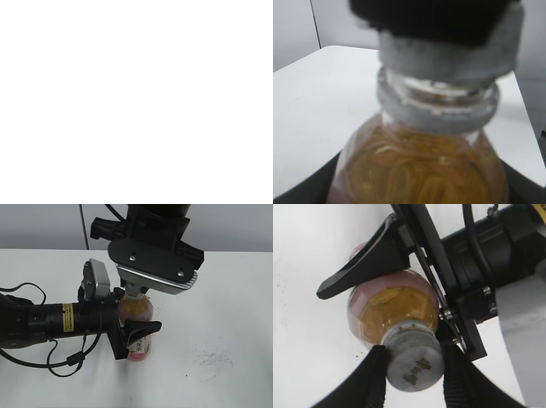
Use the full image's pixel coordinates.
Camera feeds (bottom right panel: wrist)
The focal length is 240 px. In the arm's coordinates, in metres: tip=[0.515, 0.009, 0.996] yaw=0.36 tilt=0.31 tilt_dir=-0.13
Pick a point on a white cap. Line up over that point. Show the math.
White cap: at (415, 364)
Going straight down, the gripper lands at: (416, 365)
Error right in the picture: about -0.001 m
Error up in the picture: about 0.005 m
Picture right, in the arm's axes = (cos(yaw), sin(yaw)) = (cos(0.36), sin(0.36)) = (0.936, 0.352)
Picture up, in the arm's axes = (-sin(yaw), cos(yaw)) = (-0.352, 0.936)
Move = error right * picture right + error up * picture up = -0.001 * (0.936, 0.352) + 0.005 * (-0.352, 0.936) = (-0.003, 0.004) m
Target = tip + move = (0.515, 0.009) + (-0.003, 0.004) = (0.512, 0.013) m
Distance to move = sqrt((-0.003)^2 + 0.004^2) = 0.005 m
Already lined up (within 0.02 m)? 0.005 < 0.02, so yes
